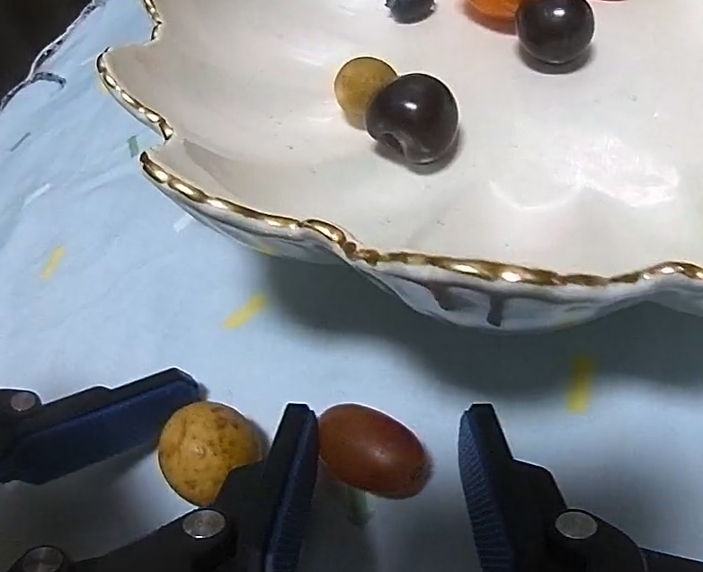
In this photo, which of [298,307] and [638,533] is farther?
[298,307]

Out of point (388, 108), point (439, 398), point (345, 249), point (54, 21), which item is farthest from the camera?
point (54, 21)

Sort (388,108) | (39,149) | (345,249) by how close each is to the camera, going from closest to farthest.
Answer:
(345,249), (388,108), (39,149)

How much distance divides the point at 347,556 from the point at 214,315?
0.083 metres

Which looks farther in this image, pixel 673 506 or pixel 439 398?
pixel 439 398

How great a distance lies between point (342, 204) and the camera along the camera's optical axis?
0.516 feet

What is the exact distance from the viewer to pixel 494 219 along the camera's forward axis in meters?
0.148

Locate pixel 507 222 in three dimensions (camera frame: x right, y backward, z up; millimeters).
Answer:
(42, -146, 17)

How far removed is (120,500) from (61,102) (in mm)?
232

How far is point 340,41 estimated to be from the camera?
216 mm

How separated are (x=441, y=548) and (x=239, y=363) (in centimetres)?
7.6

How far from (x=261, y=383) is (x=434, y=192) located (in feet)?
0.243

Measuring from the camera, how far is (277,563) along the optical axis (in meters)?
0.077

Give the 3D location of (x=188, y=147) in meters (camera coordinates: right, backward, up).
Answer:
(-0.040, -0.127, 0.033)

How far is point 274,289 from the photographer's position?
166mm

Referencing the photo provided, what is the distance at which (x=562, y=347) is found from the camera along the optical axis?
0.435ft

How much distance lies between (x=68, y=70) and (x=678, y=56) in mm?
325

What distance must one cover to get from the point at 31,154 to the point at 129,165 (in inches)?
3.21

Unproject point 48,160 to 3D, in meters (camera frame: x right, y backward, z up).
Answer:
(-0.151, -0.240, 0.061)

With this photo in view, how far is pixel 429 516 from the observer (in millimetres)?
119

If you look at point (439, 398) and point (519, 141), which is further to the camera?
point (519, 141)

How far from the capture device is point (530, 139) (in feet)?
0.537

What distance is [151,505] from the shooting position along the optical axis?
137 millimetres
